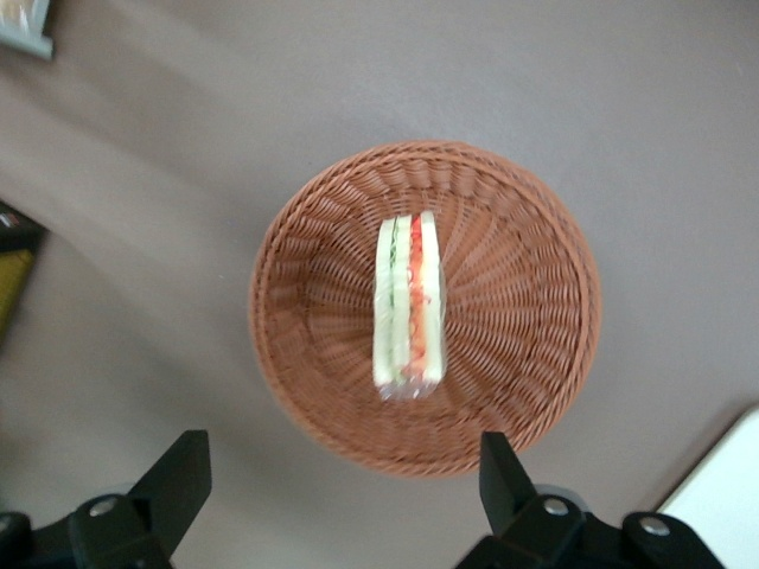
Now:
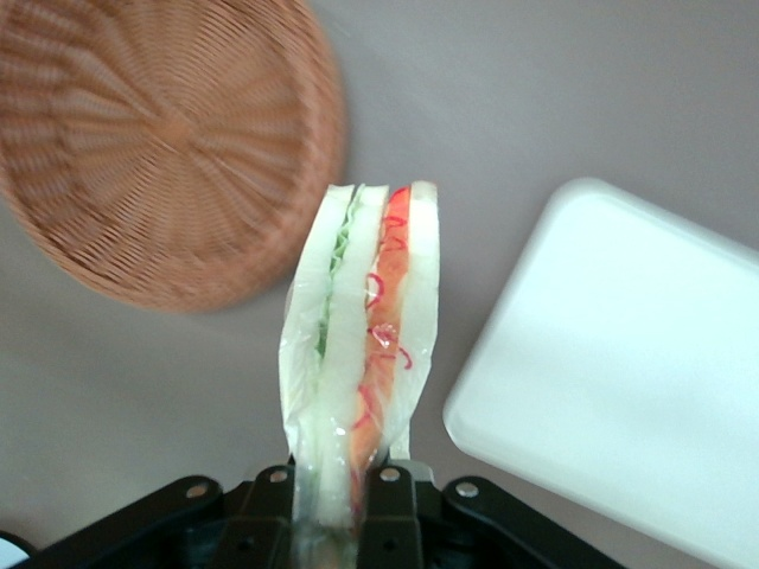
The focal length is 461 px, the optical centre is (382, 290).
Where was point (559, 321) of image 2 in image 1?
[725, 509]
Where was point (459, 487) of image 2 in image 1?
on the gripper
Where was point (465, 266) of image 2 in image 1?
[648, 450]
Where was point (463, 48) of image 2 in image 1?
[688, 272]
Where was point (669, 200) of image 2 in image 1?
out of view
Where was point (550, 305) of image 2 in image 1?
[720, 494]
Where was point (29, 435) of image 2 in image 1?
[202, 539]
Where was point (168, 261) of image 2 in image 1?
[384, 417]
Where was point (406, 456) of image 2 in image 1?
moved
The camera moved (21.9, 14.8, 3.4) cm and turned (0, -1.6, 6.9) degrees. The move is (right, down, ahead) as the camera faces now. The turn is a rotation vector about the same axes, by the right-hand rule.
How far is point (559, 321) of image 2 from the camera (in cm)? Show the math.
Match in image 1: (725, 509)
Lens distortion: small
Without the rotation = (725, 509) rotated by (0, 1.6, -6.9) degrees = (770, 469)
Shift in x = 770 - 559 = 211 px
Pixels from centre = 770 - 382 = 388 px
Depth = (focal length * move right - pixels from centre * move ahead) / shift = (461 * 21.9 - 388 * 3.4) / 211 = (10095.9 - 1319.2) / 211 = 8776.7 / 211 = 41.6 cm
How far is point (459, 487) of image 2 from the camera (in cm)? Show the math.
Match in image 1: it moves with the camera, so can't triangulate
Estimated depth ~ 10.8 cm
